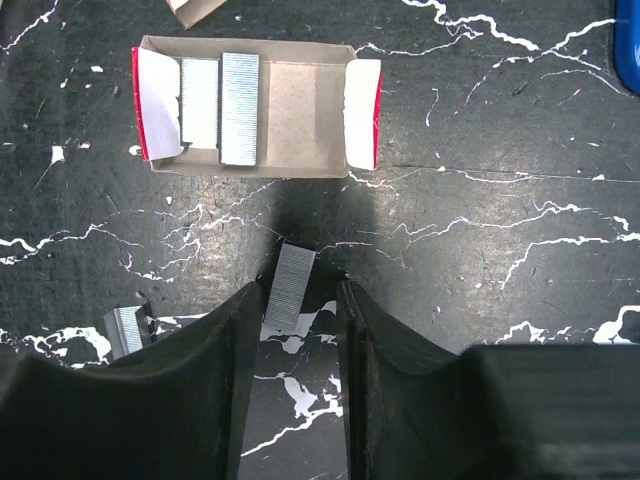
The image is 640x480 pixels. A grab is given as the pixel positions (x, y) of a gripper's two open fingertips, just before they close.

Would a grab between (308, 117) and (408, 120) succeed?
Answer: Yes

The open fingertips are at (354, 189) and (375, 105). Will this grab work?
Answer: No

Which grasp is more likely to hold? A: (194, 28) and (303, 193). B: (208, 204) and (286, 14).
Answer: B

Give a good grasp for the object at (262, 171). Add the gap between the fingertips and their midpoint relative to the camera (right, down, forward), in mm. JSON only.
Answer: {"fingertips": [[250, 208], [251, 10]], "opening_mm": 66, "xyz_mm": [-24, -45, 137]}

